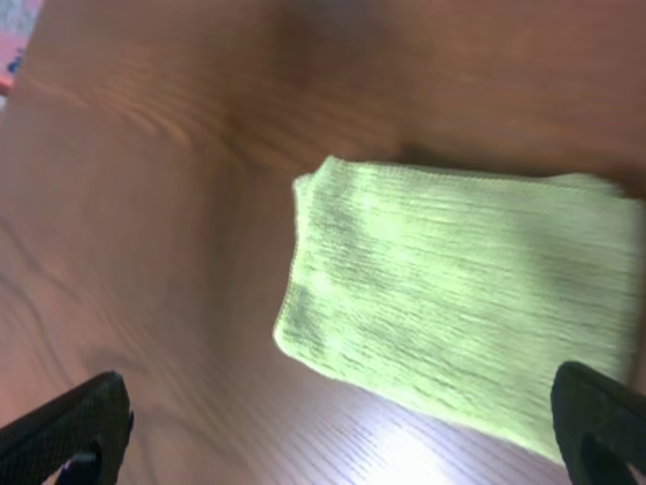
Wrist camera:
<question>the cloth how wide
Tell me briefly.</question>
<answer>Width-wise, the cloth comes in at 10.2 cm.</answer>
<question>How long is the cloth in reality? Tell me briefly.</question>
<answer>The length of the cloth is about 14.8 cm.</answer>
